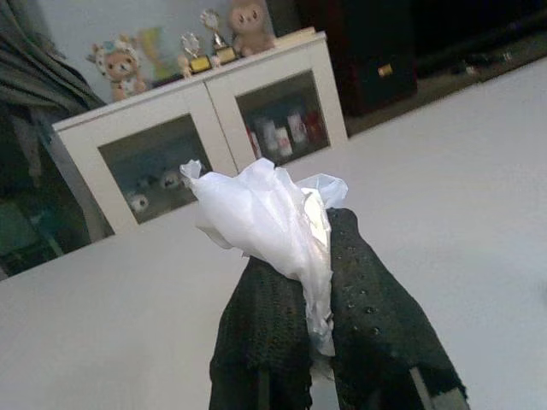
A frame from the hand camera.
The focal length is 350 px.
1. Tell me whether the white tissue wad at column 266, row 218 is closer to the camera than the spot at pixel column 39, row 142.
Yes.
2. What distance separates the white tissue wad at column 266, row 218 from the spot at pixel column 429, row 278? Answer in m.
Approx. 0.224 metres.
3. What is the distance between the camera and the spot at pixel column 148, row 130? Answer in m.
Approx. 0.850 metres.
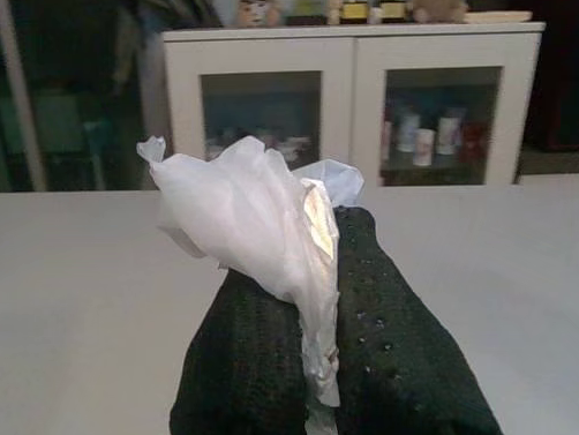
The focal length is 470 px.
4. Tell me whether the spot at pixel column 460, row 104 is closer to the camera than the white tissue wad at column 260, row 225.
No.
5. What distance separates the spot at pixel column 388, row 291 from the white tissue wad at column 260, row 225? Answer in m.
Approx. 0.021 metres.
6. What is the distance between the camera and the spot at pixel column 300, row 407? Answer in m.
Approx. 0.061 metres.
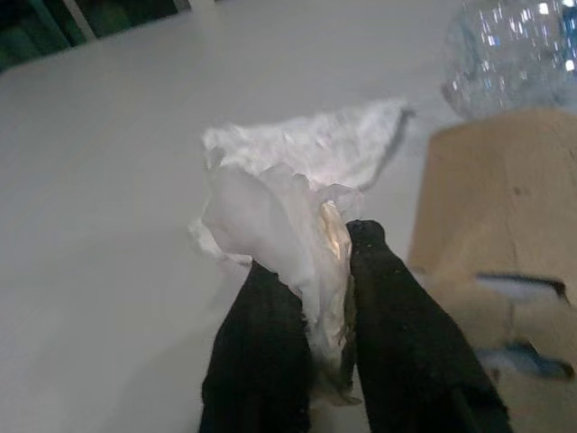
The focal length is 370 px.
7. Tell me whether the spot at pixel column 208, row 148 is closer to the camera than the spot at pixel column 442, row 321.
No.
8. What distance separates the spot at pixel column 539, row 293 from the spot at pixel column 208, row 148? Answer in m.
Approx. 0.181 metres.
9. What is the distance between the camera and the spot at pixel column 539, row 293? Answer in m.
Approx. 0.100 metres.
